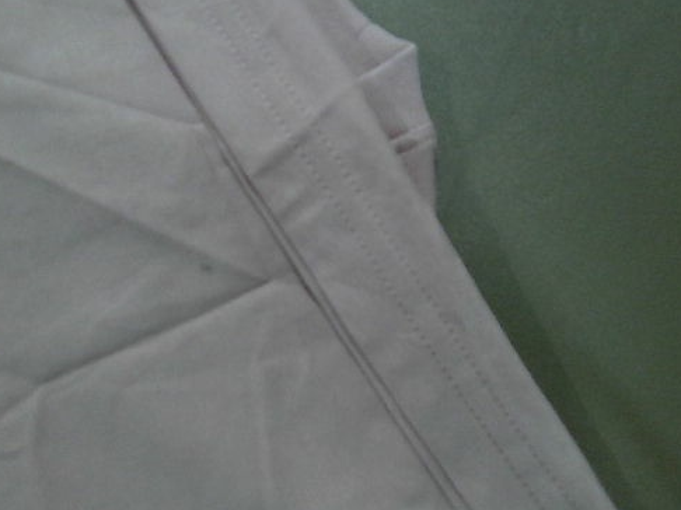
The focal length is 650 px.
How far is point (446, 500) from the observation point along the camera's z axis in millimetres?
147

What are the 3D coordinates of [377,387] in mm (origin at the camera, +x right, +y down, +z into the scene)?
(9, 31, 149)

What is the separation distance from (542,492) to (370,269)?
0.065 meters

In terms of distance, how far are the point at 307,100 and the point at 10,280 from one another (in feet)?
0.267

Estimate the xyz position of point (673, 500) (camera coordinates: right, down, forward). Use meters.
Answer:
(0.077, 0.057, 0.147)

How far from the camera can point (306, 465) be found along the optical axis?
5.82 inches

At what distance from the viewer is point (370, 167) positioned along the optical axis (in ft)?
0.506

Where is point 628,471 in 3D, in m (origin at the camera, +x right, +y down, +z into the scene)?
(0.067, 0.050, 0.148)

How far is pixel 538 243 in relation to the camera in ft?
0.504

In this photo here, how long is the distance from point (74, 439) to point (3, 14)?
10.3 centimetres

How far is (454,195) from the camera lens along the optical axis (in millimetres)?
155

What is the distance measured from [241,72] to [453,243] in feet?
0.213

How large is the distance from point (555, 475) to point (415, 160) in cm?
8.0

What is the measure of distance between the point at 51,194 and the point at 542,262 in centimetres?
11.8

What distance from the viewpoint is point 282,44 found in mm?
156

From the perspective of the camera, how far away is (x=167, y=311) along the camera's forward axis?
0.152 m

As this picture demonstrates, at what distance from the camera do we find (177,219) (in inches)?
6.08

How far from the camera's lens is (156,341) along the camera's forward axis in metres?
0.152
